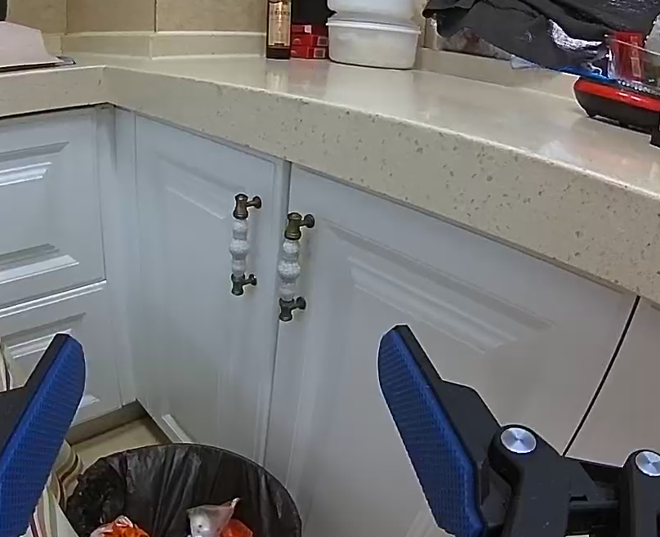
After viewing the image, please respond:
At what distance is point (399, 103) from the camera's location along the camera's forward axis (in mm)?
429

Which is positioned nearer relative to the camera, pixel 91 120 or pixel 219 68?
pixel 219 68

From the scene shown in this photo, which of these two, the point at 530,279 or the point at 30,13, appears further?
the point at 30,13

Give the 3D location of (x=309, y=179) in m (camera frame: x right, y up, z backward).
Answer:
(-0.019, 0.085, -0.474)

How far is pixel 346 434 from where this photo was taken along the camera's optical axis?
0.536m

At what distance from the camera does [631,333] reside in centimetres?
30.0

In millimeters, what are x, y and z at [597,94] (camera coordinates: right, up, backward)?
(352, 205, -549)

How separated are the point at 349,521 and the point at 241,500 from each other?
140 millimetres

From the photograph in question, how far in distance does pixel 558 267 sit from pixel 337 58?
2.251 ft

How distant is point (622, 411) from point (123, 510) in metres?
0.560

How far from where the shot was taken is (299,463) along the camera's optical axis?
2.032 feet

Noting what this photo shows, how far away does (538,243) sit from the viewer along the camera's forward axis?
0.305 metres

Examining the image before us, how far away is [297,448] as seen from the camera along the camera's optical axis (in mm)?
611

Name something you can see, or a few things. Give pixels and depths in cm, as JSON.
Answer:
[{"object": "red appliance", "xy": [656, 109], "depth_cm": 50.8}]

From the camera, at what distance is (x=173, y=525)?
562mm

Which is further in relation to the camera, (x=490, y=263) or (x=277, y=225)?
(x=277, y=225)

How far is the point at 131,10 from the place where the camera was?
2.646ft

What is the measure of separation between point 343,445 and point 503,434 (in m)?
0.488
